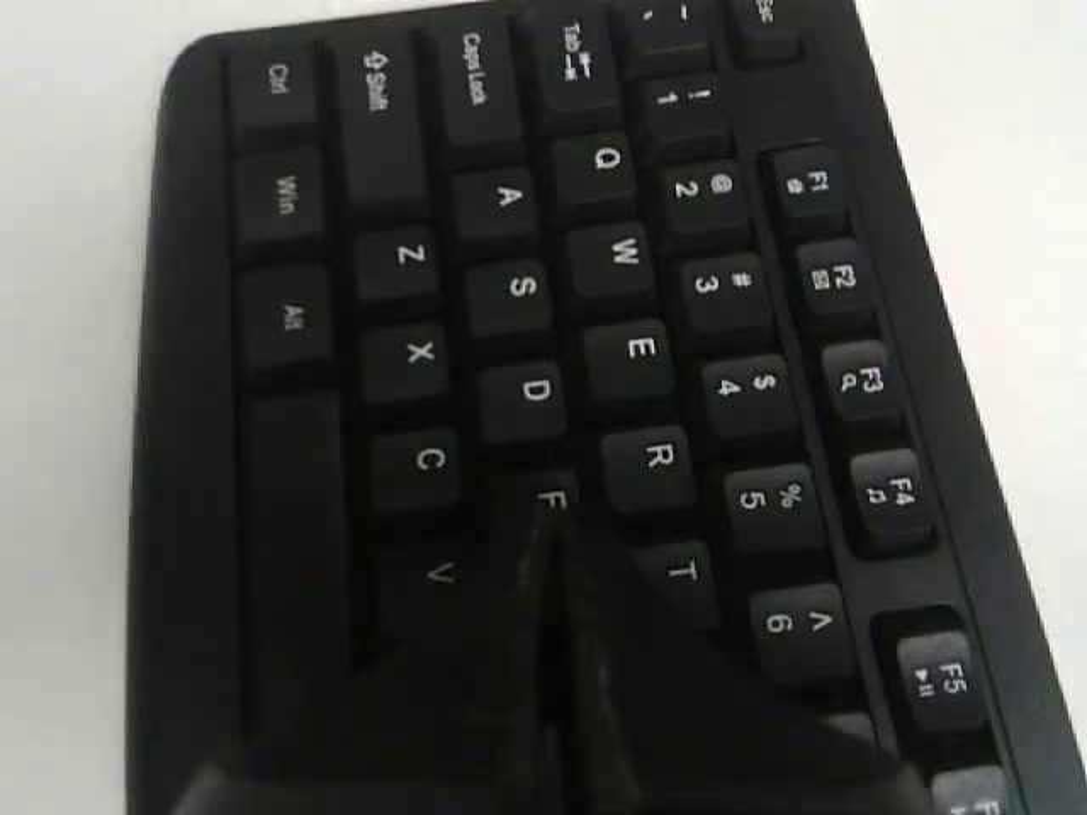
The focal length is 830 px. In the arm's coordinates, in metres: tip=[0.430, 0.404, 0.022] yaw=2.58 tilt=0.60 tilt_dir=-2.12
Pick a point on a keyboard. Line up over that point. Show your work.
Keyboard: at (512, 289)
Spot straight below the gripper: (550, 606)
Offset right in the image ~ -0.007 m
Offset up in the image ~ 0.054 m
Image right, in the arm's axes = (cos(yaw), sin(yaw)) = (cos(2.58), sin(2.58)) = (-0.846, 0.533)
Image up, in the arm's axes = (-sin(yaw), cos(yaw)) = (-0.533, -0.846)
Move = offset right * image right + offset up * image up = -0.007 * (-0.846, 0.533) + 0.054 * (-0.533, -0.846) = (-0.023, -0.049) m
New position = tip + move = (0.430, 0.404) + (-0.023, -0.049) = (0.407, 0.355) m
Distance to move = sqrt((-0.023)**2 + (-0.049)**2) = 0.054 m
Lined up before moving (within 0.02 m)? 0.054 >= 0.02, so no
